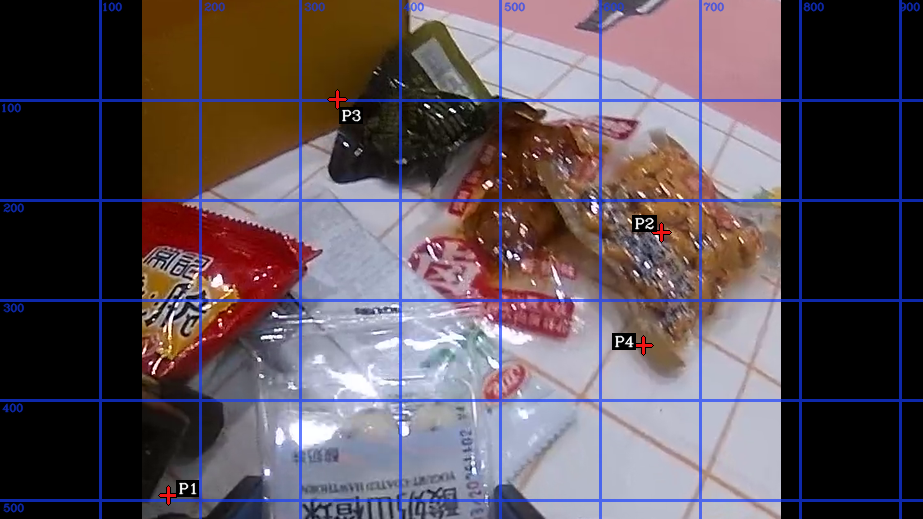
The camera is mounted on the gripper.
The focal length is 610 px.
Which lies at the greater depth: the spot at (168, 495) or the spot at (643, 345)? The spot at (643, 345).
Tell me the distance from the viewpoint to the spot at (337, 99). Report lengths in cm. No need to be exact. Approx. 27cm.
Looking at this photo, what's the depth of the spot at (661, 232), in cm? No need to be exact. Approx. 22cm.
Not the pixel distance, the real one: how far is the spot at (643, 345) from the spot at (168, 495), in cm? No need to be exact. Approx. 16cm.
